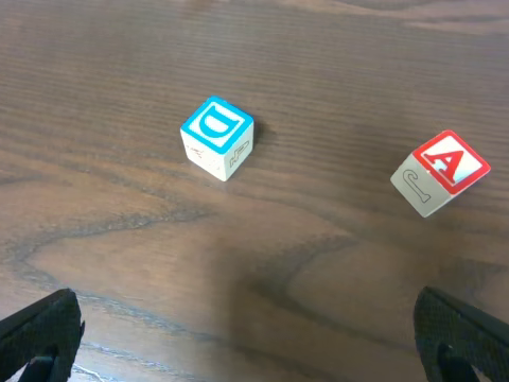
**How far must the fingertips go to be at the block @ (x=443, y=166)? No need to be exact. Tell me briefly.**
Distance is 14 centimetres.

